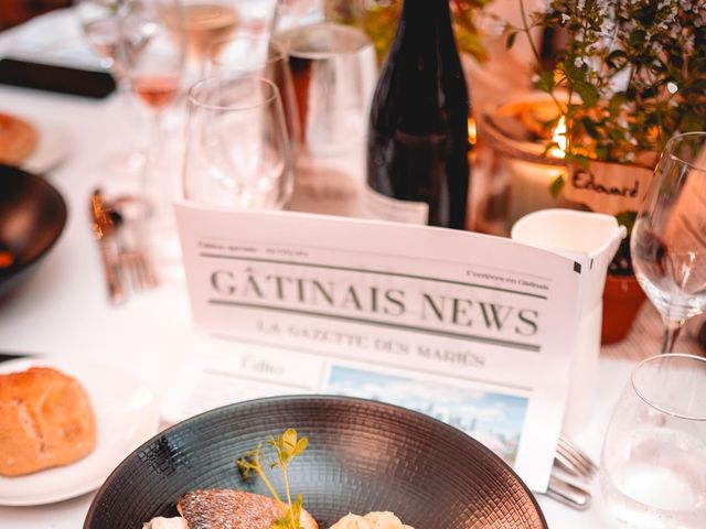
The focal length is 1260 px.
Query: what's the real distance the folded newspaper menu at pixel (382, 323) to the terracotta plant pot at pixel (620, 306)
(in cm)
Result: 15.4 cm
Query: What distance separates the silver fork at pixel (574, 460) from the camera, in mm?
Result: 716 mm
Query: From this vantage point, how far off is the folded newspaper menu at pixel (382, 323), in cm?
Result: 77.2 cm
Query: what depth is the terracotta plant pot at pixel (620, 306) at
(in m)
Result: 0.799 m
